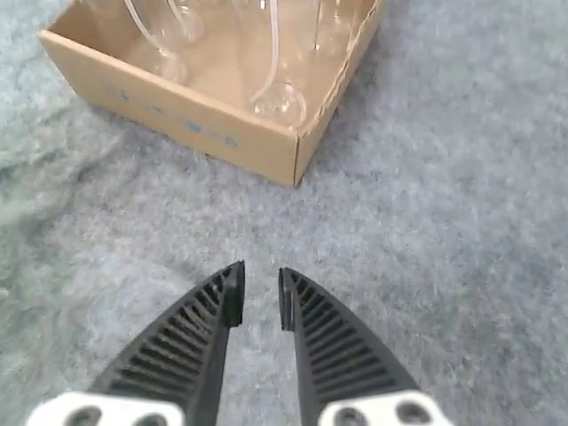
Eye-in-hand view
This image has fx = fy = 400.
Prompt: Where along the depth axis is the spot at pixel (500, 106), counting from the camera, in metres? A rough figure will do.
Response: Approx. 0.27 metres

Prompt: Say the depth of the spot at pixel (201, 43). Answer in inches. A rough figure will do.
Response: Approx. 12 inches

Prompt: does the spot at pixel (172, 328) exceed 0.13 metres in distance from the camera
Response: No

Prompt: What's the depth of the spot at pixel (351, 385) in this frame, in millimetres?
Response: Approx. 84 millimetres

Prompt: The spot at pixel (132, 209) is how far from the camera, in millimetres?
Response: Approx. 239 millimetres

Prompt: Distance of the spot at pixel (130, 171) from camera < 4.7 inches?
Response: No

